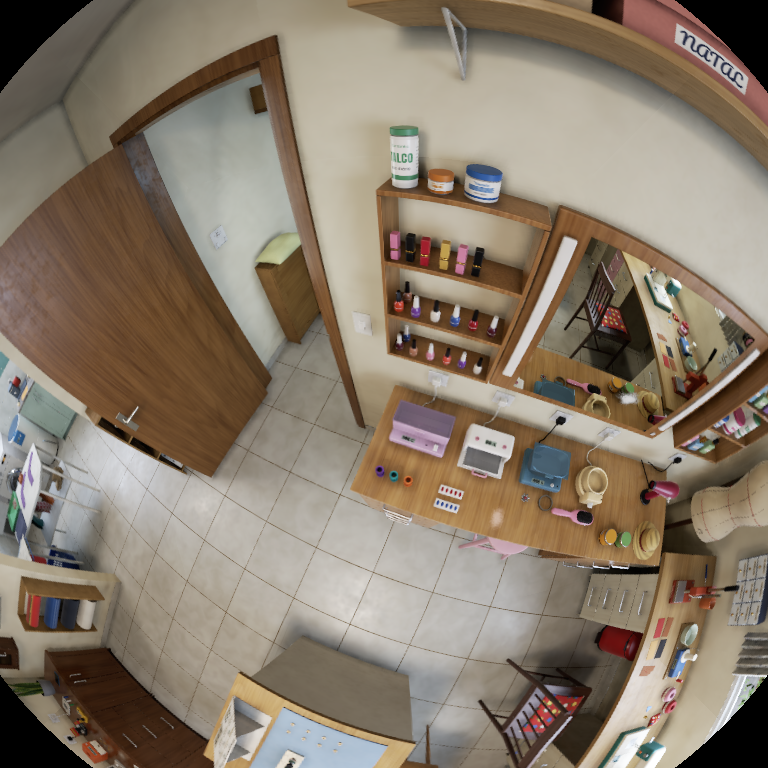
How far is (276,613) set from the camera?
4.653 feet

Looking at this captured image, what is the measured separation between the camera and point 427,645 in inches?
50.86

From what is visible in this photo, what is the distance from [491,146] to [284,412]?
2160mm

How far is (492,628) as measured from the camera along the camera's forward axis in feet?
4.300

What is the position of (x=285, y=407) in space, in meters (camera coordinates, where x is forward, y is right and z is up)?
(2.220, -0.785, -0.187)

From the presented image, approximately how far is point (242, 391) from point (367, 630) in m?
1.874

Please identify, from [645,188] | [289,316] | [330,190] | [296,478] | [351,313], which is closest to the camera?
[645,188]

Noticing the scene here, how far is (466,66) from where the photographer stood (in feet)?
0.938

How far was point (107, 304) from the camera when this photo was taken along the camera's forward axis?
32.92 inches

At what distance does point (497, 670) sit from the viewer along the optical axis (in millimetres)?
1129

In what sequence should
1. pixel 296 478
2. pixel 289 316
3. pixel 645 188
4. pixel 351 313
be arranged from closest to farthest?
pixel 645 188 → pixel 351 313 → pixel 296 478 → pixel 289 316

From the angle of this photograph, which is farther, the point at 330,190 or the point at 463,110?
the point at 330,190

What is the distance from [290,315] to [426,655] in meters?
2.664

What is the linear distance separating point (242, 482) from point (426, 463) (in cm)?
149.3

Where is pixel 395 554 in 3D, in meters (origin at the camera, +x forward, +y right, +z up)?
(1.636, 0.073, -1.089)

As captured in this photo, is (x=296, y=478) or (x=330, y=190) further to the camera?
(x=296, y=478)

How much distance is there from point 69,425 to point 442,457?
14.692ft

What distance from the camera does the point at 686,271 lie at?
0.370m

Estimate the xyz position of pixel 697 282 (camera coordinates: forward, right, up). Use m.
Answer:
(0.366, 0.746, 0.241)

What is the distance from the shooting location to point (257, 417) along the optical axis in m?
2.184

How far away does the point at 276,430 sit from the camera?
2.120 m

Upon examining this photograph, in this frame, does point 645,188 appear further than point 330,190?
No

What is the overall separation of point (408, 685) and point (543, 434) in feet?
5.430
